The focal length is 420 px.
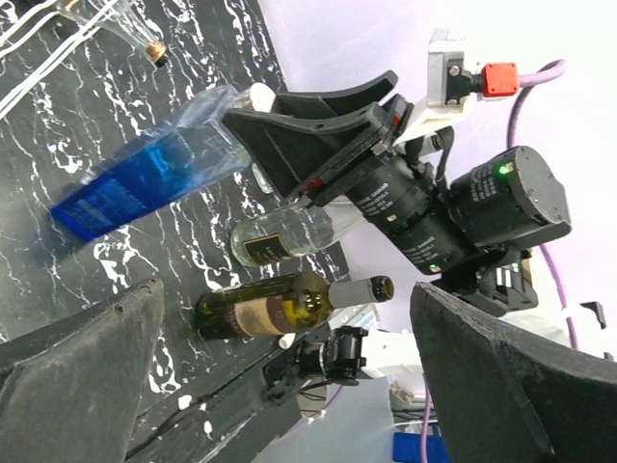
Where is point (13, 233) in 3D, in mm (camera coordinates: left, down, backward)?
(320, 3, -433)

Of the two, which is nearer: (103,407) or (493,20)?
(103,407)

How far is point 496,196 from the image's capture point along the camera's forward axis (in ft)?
0.895

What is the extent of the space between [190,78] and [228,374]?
485mm

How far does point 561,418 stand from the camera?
0.223 feet

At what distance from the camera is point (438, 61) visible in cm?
25.0

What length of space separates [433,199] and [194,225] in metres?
0.412

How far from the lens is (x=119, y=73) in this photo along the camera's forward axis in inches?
23.01

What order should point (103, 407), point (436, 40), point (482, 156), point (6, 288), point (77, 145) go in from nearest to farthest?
point (103, 407), point (436, 40), point (6, 288), point (77, 145), point (482, 156)

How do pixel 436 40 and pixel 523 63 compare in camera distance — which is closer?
pixel 436 40

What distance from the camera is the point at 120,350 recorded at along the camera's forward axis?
10.8 cm

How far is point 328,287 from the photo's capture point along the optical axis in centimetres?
50.0

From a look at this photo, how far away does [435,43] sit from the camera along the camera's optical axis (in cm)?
25.2

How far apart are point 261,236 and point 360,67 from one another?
442mm

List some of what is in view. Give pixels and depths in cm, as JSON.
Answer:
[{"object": "blue bottle", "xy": [146, 177], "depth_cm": 36.6}]

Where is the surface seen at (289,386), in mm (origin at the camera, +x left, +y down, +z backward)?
(32, 262, -702)

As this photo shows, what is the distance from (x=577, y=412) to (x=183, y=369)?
22.19 inches

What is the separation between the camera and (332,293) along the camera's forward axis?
18.94 inches
